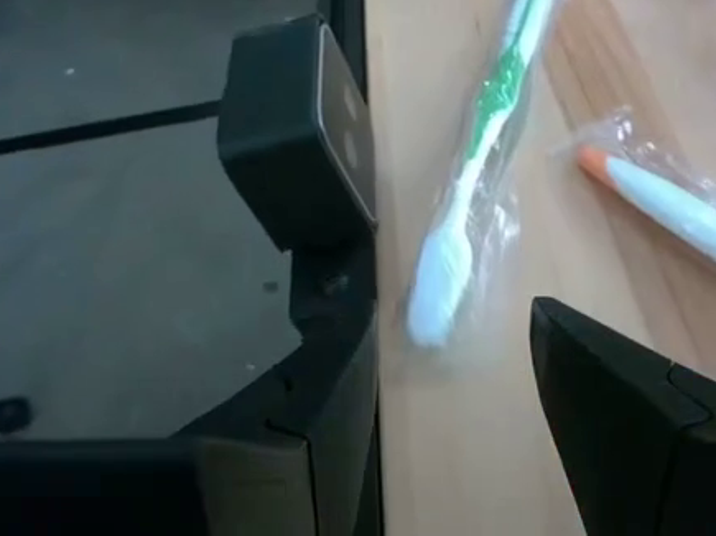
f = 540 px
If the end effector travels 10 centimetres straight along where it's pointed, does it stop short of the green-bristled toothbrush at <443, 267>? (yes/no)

no

